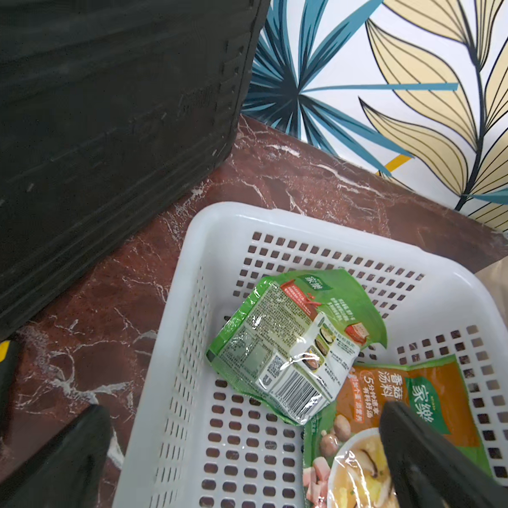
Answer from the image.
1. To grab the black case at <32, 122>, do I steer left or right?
Left.
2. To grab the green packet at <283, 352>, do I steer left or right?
Right.
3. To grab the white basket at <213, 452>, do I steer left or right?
Left.
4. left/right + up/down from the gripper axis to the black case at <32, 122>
Left by 106 millimeters; up by 79 millimeters.
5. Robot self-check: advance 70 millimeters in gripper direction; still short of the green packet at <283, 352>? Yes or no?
Yes.
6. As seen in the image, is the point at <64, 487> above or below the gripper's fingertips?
Below.
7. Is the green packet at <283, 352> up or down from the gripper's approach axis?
Down.
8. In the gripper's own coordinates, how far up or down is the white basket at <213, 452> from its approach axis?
Down by 143 millimeters.
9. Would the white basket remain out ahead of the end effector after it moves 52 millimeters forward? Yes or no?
Yes.
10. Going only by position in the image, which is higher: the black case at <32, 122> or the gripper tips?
The black case at <32, 122>.
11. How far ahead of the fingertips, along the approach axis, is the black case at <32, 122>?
92 millimeters.
